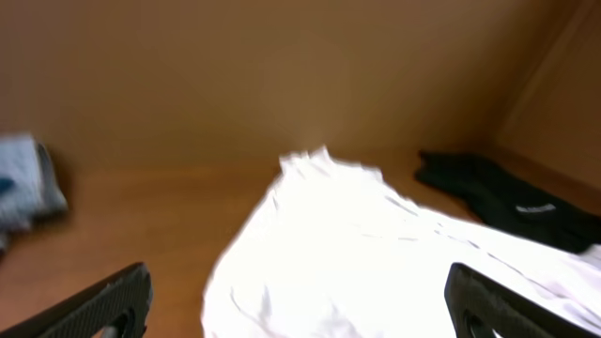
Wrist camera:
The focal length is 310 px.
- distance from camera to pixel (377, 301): 37.4 cm
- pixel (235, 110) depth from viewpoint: 58.7 cm
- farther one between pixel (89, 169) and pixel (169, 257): pixel (89, 169)
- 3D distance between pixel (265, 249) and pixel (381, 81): 46.4 cm
